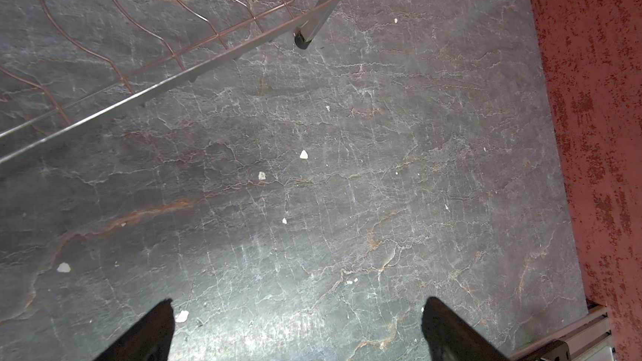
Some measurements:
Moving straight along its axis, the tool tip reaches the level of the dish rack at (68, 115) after 0.109 meters.
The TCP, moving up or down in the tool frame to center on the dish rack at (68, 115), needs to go 0.042 meters up.
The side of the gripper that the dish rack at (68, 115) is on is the left.
